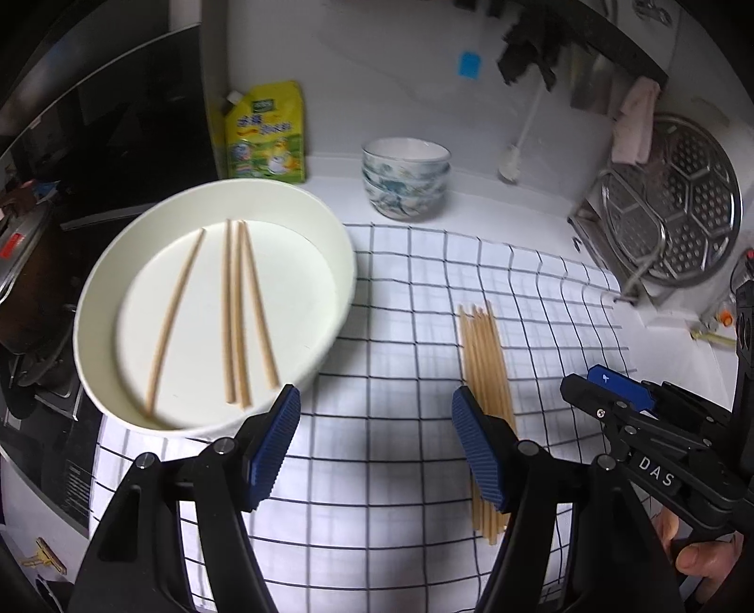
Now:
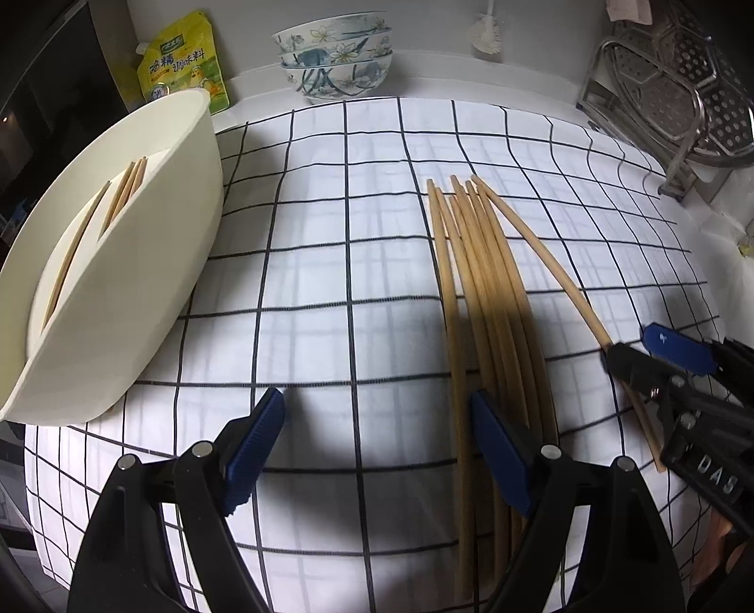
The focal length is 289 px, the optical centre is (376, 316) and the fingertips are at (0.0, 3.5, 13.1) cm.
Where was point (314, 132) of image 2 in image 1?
[387, 250]
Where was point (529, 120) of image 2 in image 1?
[527, 257]
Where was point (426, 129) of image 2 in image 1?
[459, 260]
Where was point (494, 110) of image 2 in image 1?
[505, 249]
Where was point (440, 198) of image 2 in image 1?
[465, 319]
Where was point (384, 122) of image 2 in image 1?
[434, 250]
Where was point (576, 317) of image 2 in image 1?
[530, 394]
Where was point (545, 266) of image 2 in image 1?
[515, 365]
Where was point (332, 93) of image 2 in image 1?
[399, 212]
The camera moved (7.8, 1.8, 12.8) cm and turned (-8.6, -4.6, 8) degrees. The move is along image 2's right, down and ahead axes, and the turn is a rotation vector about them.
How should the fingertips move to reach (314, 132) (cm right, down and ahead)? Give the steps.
Same point in image 1: (387, 250)
Lens distortion: too large to triangulate
Depth ≈ 20.3 cm
Right of the camera ≈ -5.2 cm
Down from the camera ≈ -15.4 cm
Offset = (right, down, depth) − fingertips = (-5.2, -15.4, 20.3) − (0.0, 3.5, 13.1) = (-5.2, -18.9, 7.2) cm
Would closing now pinch that exact spot? no
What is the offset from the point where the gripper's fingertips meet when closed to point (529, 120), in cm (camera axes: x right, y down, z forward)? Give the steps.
Same point in image 1: (527, 257)
Lens distortion: too large to triangulate
Depth ≈ 19.0 cm
Right of the camera ≈ 13.9 cm
Down from the camera ≈ -17.8 cm
Offset = (right, down, depth) − fingertips = (13.9, -17.8, 19.0) − (0.0, 3.5, 13.1) = (13.9, -21.3, 5.9) cm
Would closing now pinch that exact spot? no
